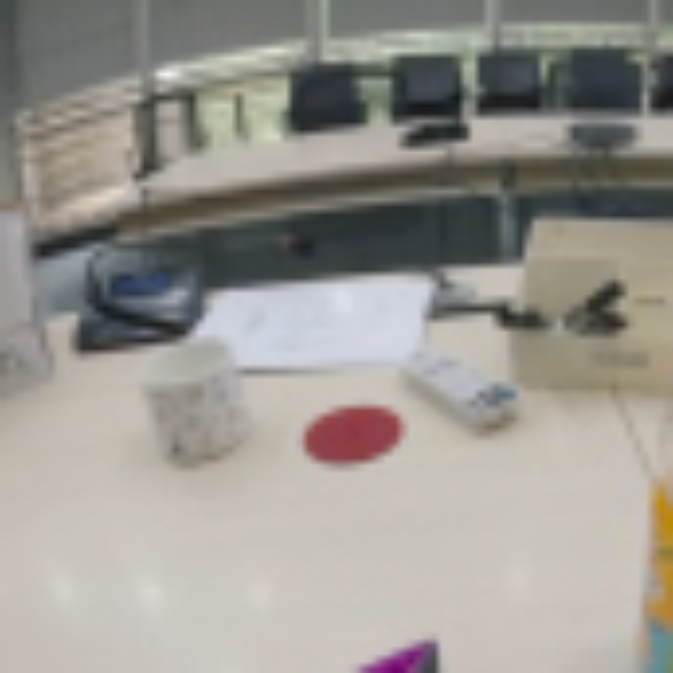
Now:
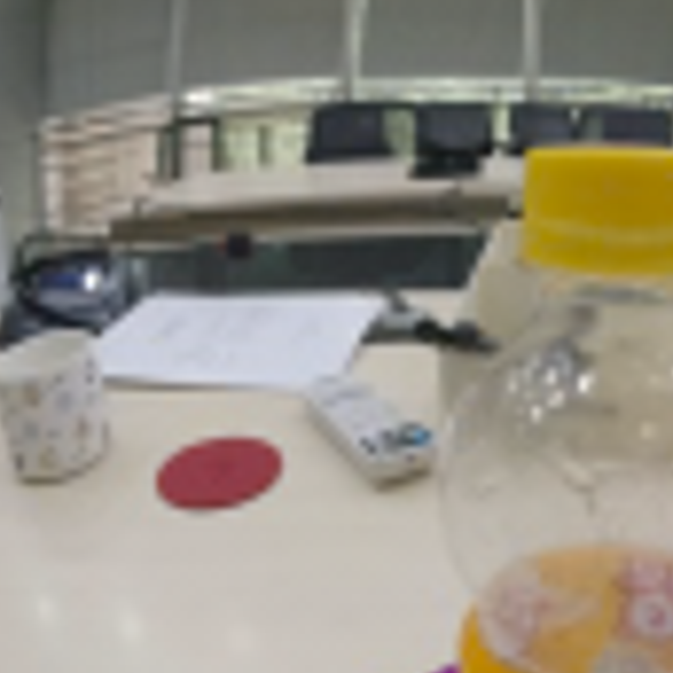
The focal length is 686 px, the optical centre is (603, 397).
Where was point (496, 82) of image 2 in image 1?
[462, 32]
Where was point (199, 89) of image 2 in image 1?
[168, 66]
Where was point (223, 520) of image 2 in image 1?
[370, 470]
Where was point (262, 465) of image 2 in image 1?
[386, 425]
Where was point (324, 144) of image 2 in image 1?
[304, 111]
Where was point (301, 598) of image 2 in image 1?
[452, 512]
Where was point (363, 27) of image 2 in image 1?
out of view
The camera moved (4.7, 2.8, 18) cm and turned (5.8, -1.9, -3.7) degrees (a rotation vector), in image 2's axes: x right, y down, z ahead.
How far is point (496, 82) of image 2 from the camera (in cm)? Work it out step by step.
In image 1: (462, 32)
Lens distortion: too large to triangulate
Depth ≈ 492.9 cm
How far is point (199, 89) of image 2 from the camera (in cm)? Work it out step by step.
In image 1: (168, 66)
Lens distortion: too large to triangulate
Depth ≈ 411.8 cm
